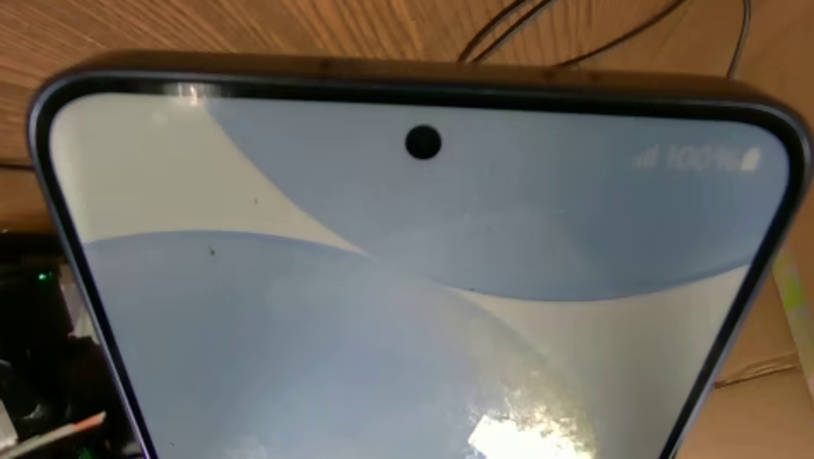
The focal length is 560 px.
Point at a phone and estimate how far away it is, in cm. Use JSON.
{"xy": [419, 259], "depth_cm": 5.9}
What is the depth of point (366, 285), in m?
0.061
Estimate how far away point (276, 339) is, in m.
0.065
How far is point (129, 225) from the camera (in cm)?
5.7
